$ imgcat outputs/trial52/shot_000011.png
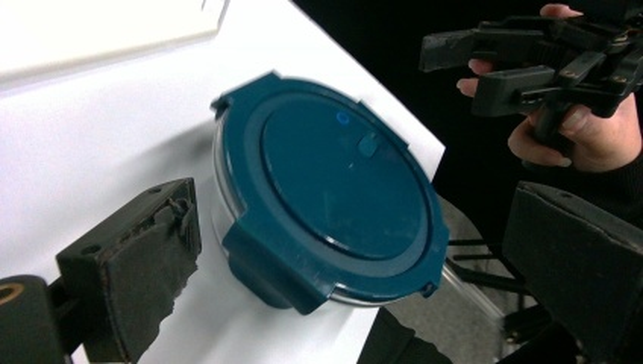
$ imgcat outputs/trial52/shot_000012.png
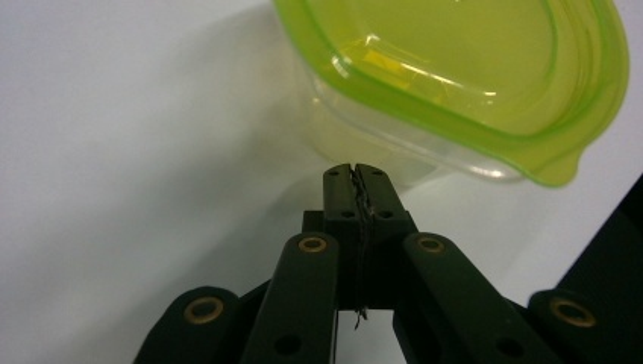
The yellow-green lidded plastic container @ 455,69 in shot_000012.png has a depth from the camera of 159 millimeters.
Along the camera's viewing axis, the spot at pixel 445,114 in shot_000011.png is 1184 millimeters out.
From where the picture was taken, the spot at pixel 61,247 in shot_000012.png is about 105 millimeters away.
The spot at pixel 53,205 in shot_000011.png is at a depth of 161 millimeters.
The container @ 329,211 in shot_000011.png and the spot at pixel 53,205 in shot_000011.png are 136 millimeters apart.
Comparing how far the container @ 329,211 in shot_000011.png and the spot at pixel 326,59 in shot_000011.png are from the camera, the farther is the spot at pixel 326,59 in shot_000011.png.
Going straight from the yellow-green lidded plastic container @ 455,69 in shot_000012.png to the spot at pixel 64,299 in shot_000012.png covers 180 millimeters.
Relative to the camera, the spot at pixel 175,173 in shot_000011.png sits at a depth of 206 millimeters.
